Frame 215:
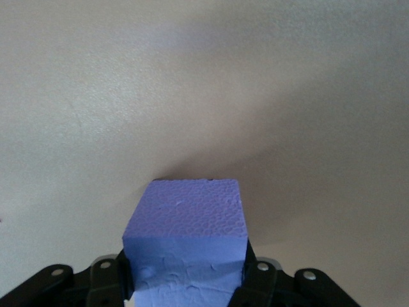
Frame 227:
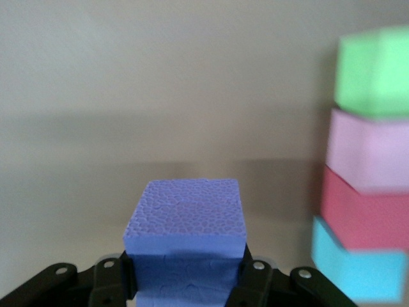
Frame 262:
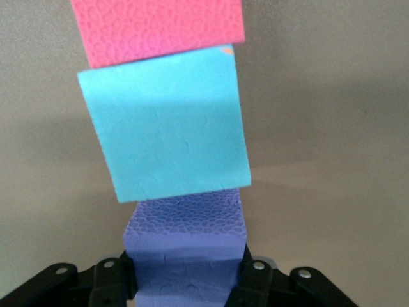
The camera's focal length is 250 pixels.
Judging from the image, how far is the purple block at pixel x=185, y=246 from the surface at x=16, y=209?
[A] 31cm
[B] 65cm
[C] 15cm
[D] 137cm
[C] 15cm
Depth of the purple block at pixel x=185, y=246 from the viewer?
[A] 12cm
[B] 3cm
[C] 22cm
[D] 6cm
[A] 12cm
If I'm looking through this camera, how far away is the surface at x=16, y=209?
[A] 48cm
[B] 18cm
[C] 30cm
[B] 18cm
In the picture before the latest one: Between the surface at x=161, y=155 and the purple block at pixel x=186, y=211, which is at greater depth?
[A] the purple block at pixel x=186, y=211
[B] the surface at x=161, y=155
[B] the surface at x=161, y=155
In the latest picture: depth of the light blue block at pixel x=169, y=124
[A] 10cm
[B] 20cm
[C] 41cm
[A] 10cm
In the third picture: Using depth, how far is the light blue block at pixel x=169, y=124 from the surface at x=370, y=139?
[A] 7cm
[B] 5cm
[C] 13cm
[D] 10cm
[C] 13cm
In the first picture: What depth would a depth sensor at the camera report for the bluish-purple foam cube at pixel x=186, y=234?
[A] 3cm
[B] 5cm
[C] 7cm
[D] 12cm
[D] 12cm
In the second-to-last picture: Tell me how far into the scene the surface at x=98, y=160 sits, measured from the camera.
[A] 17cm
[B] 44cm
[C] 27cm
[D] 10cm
[C] 27cm
